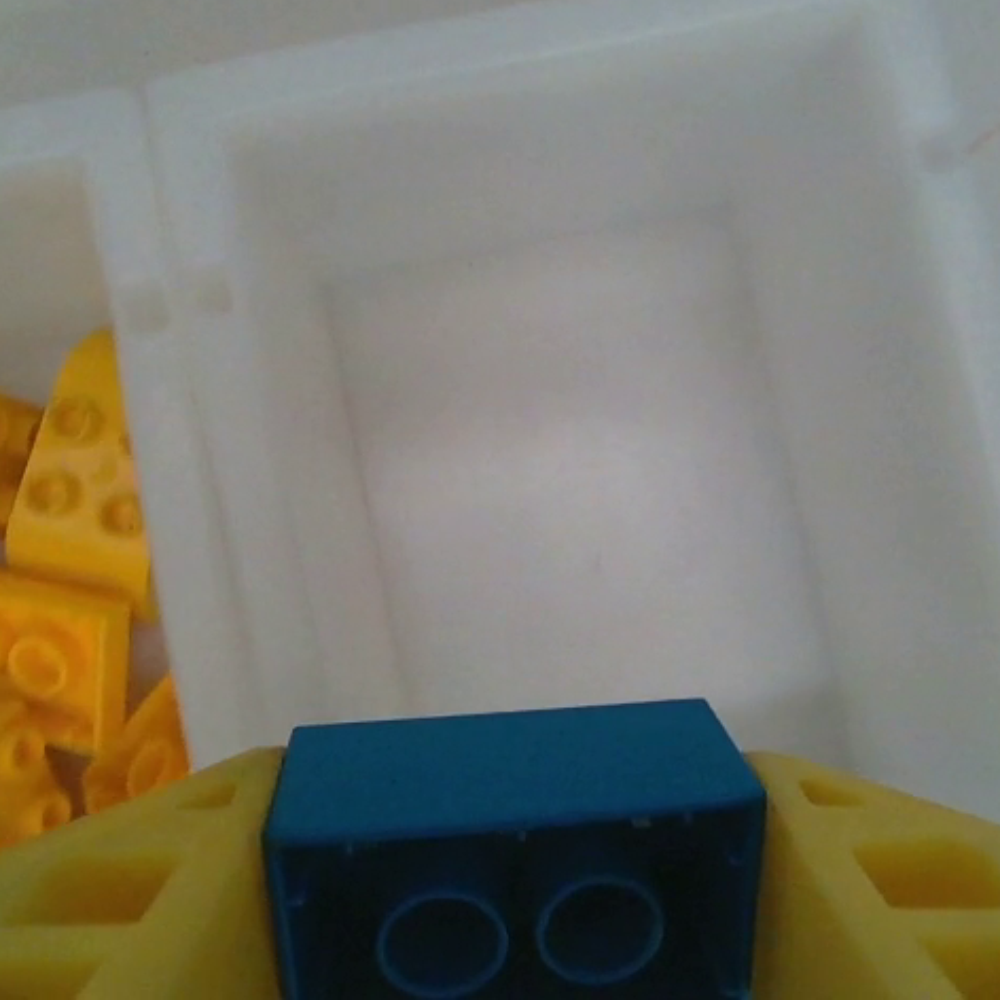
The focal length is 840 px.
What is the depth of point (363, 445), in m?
0.198
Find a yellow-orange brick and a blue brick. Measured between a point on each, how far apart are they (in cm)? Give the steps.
Yellow-orange brick: pixel (75, 528), depth ≈ 17.5 cm
Blue brick: pixel (537, 852), depth ≈ 7.6 cm
Difference across the image ≈ 9.8 cm
Depth difference = 17.5 - 7.6 = 9.9 cm
Total distance = sqrt(difference across the image^2 + depth difference^2) = sqrt(9.8^2 + 9.9^2) = 13.9 cm
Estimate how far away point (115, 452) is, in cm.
17.6
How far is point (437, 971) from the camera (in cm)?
7.7
